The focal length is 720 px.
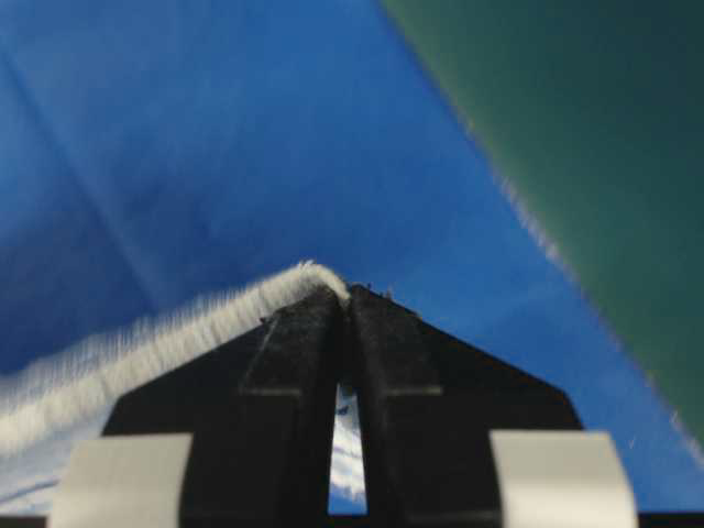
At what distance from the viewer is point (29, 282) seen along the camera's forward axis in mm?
316

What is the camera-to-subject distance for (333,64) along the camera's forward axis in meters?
0.36

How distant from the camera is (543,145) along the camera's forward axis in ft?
1.15

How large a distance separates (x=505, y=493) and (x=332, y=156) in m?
0.28

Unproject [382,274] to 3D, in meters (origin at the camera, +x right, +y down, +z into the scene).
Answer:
(0.016, 0.000, 0.325)

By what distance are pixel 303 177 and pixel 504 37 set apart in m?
0.13

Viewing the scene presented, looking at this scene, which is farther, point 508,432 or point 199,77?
point 199,77

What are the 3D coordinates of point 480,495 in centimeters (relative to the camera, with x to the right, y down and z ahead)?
(1.4, 2.4, 7.7)

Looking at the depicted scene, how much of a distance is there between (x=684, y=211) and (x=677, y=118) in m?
0.05

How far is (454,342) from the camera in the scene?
0.11 metres

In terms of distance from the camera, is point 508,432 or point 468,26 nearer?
point 508,432

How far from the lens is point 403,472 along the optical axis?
0.08 m

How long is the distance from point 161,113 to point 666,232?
0.25 meters

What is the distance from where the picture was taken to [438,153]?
13.58 inches

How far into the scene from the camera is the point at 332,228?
1.085 ft

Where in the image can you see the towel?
[166,342]

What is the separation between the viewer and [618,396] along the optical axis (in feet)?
1.03
